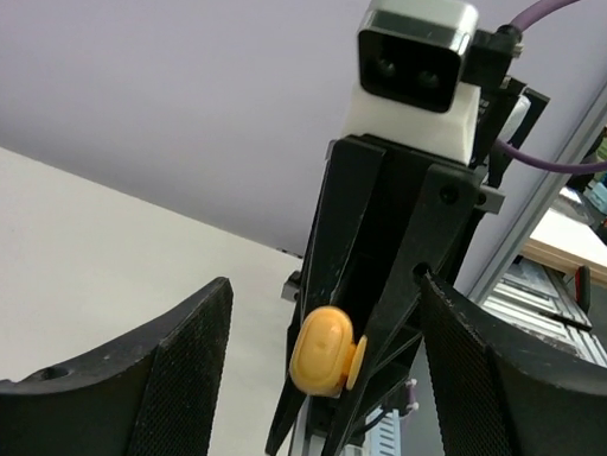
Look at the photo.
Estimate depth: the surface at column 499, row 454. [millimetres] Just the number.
79
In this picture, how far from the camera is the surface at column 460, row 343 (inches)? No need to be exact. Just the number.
4
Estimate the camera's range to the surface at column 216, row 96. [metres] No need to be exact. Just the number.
0.77
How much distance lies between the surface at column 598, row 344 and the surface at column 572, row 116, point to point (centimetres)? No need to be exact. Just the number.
49
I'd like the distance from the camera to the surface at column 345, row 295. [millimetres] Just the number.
204
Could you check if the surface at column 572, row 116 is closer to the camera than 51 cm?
no
